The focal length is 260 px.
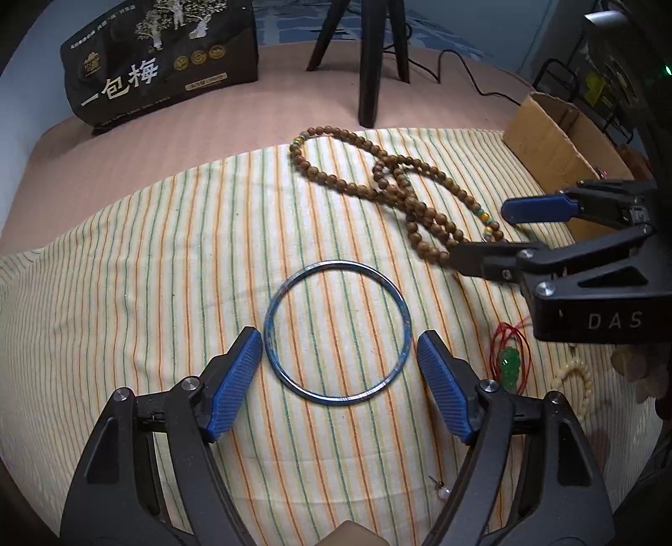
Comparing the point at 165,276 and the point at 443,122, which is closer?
the point at 165,276

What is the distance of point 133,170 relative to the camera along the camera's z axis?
0.158 meters

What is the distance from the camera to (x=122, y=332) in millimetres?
107

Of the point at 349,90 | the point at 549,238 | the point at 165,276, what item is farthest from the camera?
the point at 349,90

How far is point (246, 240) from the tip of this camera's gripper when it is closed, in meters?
0.068

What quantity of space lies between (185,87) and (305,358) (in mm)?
284

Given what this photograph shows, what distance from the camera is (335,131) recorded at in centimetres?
17.1

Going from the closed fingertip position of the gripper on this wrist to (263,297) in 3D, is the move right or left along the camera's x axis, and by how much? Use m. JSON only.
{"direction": "left", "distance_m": 0.036}

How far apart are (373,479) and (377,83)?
26.6 centimetres

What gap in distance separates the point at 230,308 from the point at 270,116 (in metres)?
0.162

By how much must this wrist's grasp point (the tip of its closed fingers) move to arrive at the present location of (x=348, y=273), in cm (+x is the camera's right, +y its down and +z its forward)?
(0.6, -3.1, 0.1)

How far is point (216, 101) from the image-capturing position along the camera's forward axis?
20.1cm

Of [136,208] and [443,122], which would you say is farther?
[443,122]

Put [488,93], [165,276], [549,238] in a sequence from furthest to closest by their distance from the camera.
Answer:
[488,93], [549,238], [165,276]

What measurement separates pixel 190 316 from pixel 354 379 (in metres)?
0.087

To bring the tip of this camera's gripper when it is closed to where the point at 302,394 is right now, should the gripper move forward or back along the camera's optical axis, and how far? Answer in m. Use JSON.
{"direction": "back", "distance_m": 0.026}

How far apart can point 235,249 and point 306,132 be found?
10.1 cm

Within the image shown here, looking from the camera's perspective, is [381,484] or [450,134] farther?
[450,134]

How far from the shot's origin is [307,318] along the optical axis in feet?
0.396

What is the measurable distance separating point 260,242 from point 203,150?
0.342 ft

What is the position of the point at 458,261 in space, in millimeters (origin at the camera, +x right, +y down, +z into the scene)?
(64, -2, 127)

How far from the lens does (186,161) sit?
0.531 feet

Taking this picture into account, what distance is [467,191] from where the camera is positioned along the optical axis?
0.532 feet

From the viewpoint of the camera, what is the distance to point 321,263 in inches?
5.19

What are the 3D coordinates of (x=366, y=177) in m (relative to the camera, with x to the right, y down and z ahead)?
(0.019, -0.056, 0.159)

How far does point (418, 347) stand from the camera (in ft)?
0.370

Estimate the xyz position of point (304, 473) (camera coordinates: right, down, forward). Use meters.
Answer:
(-0.015, 0.095, 0.089)
